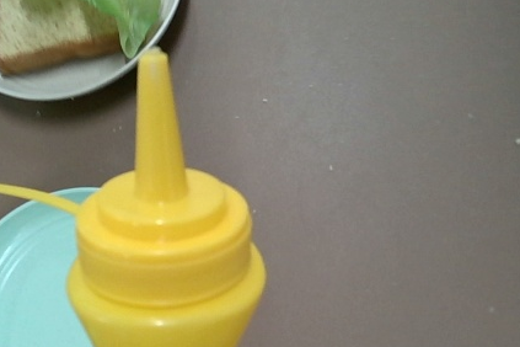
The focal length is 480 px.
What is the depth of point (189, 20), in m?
0.362
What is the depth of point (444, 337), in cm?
31.0
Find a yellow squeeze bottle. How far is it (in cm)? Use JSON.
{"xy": [167, 275], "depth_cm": 8.8}
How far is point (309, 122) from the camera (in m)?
0.340
